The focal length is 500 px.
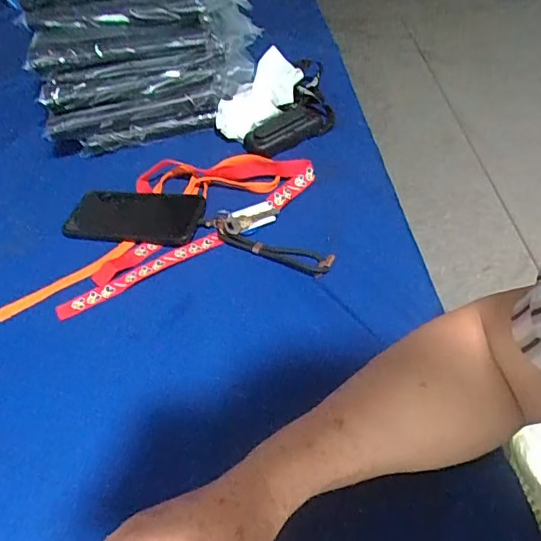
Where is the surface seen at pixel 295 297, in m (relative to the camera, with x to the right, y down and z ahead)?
(0.026, 0.027, 0.508)

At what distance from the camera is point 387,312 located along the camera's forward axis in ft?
1.617

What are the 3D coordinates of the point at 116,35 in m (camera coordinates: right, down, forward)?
(-0.205, -0.312, 0.664)

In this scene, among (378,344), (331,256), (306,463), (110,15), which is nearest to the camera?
(306,463)

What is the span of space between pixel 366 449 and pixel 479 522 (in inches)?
4.24

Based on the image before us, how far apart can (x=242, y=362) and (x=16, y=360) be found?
0.727ft

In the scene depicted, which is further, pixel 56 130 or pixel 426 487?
pixel 56 130

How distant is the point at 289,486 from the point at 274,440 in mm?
31

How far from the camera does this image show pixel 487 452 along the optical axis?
1.241 feet

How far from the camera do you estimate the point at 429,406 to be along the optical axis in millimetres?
353

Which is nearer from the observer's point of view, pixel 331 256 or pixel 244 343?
pixel 244 343

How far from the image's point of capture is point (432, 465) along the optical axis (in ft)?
1.213

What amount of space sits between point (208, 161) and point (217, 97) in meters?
0.091

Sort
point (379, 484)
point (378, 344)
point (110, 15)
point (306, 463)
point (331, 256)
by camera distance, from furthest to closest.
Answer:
1. point (110, 15)
2. point (331, 256)
3. point (378, 344)
4. point (379, 484)
5. point (306, 463)

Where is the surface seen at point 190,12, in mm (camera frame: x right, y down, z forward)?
(-104, -337, 652)

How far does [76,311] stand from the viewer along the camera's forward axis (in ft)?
1.716

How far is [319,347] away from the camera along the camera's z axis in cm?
47.4

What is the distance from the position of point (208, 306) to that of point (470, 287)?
119.7 centimetres

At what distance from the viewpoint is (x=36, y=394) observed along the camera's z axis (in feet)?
1.494

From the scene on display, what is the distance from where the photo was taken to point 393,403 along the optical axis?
34.1cm

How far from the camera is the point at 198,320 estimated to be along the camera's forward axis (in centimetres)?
50.2

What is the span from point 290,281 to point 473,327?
20.1 centimetres

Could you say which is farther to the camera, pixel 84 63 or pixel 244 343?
pixel 84 63
